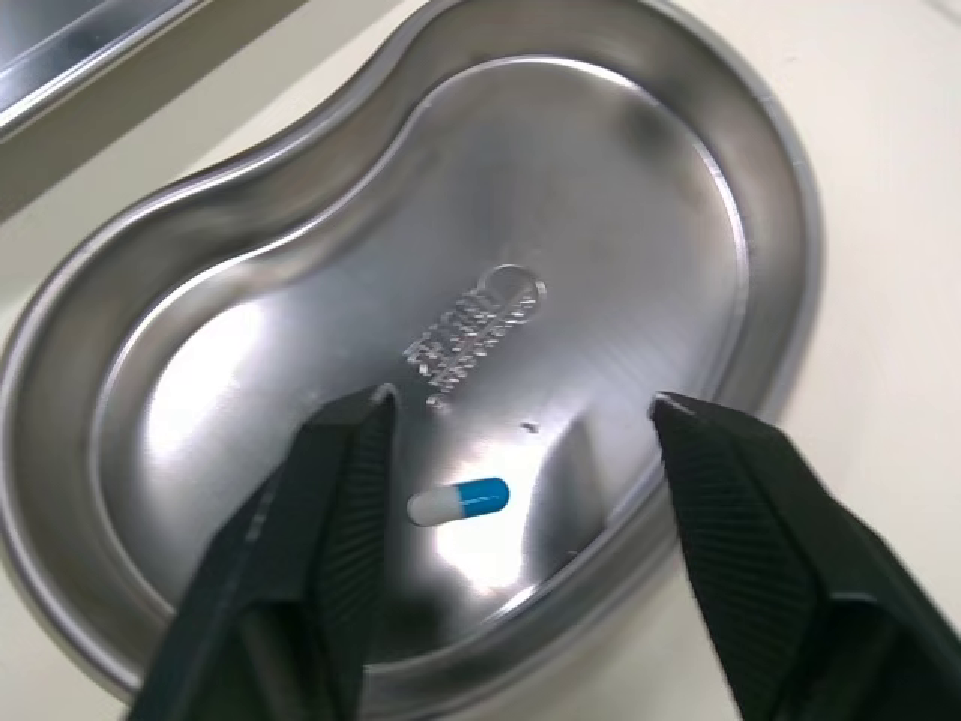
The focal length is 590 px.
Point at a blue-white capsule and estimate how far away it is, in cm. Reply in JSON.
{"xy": [458, 500], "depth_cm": 12.3}
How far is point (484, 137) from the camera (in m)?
0.151
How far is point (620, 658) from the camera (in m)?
0.121
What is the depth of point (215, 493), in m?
0.119
